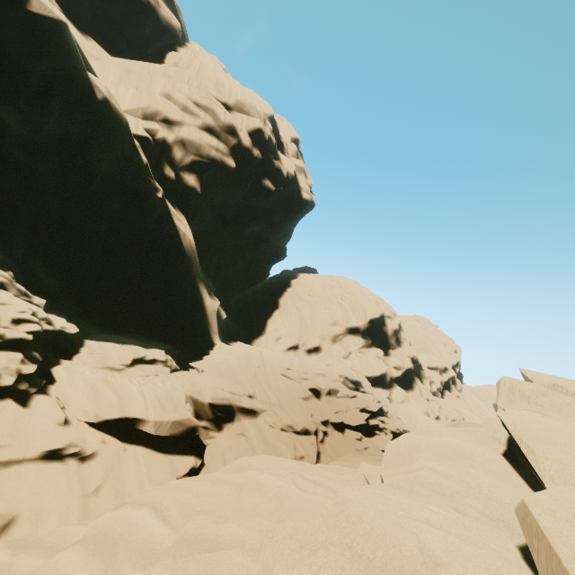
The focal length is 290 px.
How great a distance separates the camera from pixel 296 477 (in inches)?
190

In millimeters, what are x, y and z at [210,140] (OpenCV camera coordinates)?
(-6546, -12518, 24500)

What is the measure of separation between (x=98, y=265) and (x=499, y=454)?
1915 centimetres

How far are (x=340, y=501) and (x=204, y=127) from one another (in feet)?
93.0

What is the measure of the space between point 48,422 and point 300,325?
20.1 m

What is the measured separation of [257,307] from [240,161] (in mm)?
14586

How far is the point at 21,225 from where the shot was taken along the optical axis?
14094 millimetres

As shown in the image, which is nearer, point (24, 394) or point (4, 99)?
point (24, 394)

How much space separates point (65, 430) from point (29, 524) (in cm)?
232

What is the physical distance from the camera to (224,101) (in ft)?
95.3

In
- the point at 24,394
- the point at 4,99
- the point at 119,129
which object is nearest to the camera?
the point at 24,394

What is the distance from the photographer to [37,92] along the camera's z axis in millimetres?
13234

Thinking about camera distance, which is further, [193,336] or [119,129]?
[193,336]

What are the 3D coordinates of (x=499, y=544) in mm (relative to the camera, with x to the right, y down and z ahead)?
(1464, 1781, 1989)

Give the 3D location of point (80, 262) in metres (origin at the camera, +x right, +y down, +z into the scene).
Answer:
(-11.50, -1.37, 15.97)

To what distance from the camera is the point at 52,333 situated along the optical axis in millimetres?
11703

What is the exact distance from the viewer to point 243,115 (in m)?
30.4

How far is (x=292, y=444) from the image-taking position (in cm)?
1297

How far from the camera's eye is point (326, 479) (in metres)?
4.96

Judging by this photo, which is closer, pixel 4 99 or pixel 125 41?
pixel 4 99

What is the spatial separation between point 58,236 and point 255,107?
26.0 m

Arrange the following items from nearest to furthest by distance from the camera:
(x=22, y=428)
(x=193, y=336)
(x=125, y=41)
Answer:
(x=22, y=428) < (x=193, y=336) < (x=125, y=41)

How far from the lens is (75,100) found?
14.1m
